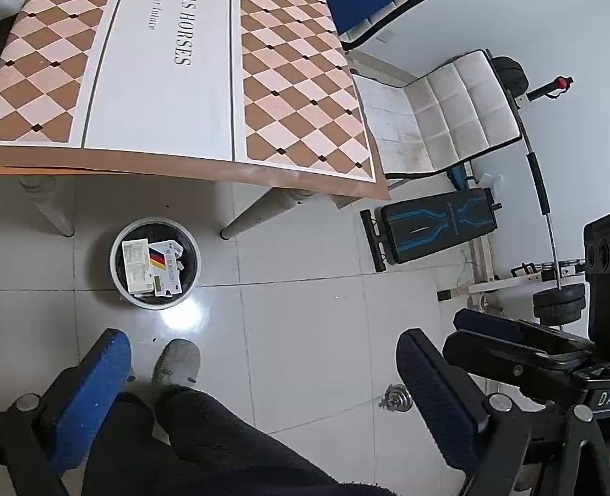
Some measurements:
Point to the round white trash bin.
[120, 271]

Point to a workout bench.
[435, 224]

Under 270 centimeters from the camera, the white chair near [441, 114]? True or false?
True

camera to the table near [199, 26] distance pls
49.8 centimeters

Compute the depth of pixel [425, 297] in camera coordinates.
171.2 centimeters

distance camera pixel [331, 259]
142.2 centimeters

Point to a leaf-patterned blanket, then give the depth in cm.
The camera can't see the leaf-patterned blanket from here.

